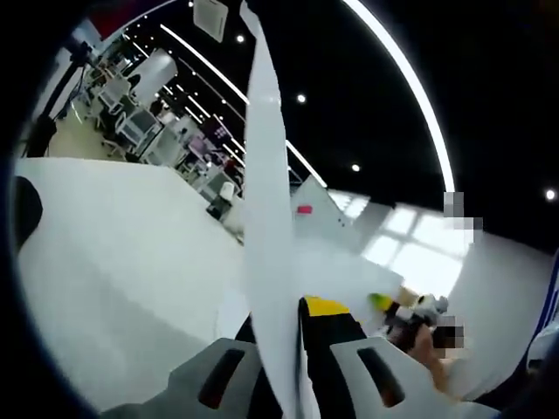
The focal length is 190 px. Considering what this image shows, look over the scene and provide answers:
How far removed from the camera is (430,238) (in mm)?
2256

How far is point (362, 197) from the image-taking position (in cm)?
397.8

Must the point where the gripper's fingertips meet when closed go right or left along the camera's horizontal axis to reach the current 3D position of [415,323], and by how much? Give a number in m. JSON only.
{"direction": "right", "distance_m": 0.247}

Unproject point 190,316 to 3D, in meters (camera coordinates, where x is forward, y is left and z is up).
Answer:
(0.165, 0.124, -0.125)

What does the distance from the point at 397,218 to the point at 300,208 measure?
243.6 centimetres

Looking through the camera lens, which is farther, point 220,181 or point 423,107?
point 220,181

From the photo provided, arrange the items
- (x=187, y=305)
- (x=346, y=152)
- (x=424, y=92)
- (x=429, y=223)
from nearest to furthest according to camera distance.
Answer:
(x=187, y=305) → (x=424, y=92) → (x=429, y=223) → (x=346, y=152)

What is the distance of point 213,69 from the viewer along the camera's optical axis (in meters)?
2.790

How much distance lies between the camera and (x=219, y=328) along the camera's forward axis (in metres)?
0.186

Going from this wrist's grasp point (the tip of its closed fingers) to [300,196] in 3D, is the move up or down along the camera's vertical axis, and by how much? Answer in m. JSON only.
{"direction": "up", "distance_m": 0.148}

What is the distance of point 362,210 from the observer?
3.695m

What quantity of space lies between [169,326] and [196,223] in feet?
1.361

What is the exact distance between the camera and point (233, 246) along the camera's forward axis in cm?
61.3

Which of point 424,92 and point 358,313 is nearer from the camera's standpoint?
point 358,313

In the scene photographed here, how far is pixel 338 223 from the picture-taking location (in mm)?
1510

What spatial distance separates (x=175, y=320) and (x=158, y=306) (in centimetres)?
2.4

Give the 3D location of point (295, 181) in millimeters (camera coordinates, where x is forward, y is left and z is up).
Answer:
(5537, 4, 895)

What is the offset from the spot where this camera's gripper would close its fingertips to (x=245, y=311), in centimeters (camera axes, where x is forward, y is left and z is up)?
(15.6, 8.5, -12.5)

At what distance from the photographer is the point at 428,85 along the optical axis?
1.227 metres

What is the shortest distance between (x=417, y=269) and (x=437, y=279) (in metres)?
0.372

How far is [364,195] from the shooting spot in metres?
3.965

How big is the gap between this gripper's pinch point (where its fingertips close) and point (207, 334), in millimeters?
140

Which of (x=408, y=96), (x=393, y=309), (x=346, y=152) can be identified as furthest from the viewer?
(x=346, y=152)

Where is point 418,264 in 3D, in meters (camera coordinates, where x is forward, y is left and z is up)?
(2.145, -1.768, -0.779)

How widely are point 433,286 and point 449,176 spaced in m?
1.419

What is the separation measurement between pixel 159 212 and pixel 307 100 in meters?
3.310

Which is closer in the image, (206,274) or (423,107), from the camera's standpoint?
(206,274)
